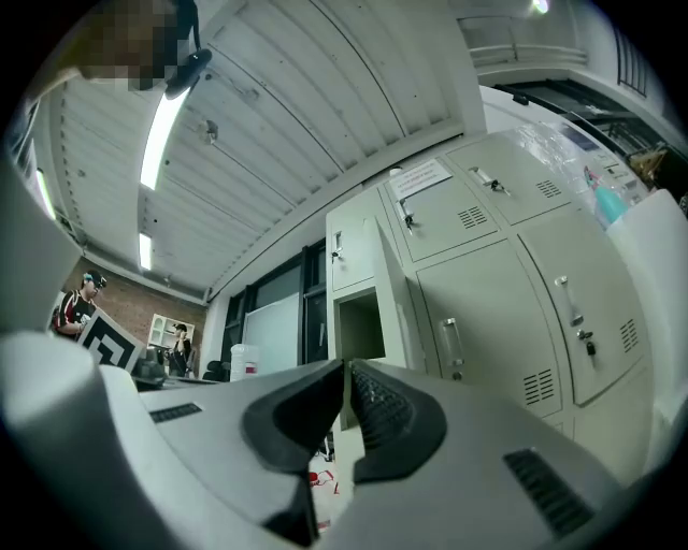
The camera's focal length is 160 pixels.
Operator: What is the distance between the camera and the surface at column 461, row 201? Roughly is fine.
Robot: Roughly 41 centimeters.
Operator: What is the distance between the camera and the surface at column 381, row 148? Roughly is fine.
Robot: Roughly 140 centimeters.
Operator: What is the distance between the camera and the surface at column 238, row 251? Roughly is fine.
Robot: Roughly 246 centimeters.
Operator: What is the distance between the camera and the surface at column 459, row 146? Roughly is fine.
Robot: Roughly 48 centimeters.
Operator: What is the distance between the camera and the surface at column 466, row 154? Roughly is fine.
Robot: Roughly 45 centimeters.
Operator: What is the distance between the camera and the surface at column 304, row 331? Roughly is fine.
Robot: Roughly 157 centimeters.
